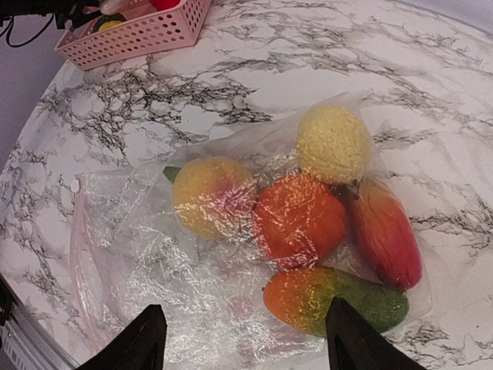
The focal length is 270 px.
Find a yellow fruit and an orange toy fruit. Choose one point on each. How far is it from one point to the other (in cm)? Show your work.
Yellow fruit: pixel (214, 189), depth ≈ 21.0 cm
Orange toy fruit: pixel (298, 216), depth ≈ 20.0 cm
Difference in the image plane ≈ 6.8 cm
Depth difference = 21.0 - 20.0 = 1.0 cm
Total distance = sqrt(difference in the image plane^2 + depth difference^2) = sqrt(6.8^2 + 1.0^2) = 6.9 cm
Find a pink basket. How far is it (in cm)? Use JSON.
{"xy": [149, 31], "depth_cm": 35.3}
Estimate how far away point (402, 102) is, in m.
0.274
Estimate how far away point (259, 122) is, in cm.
30.7
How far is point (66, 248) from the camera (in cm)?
31.1
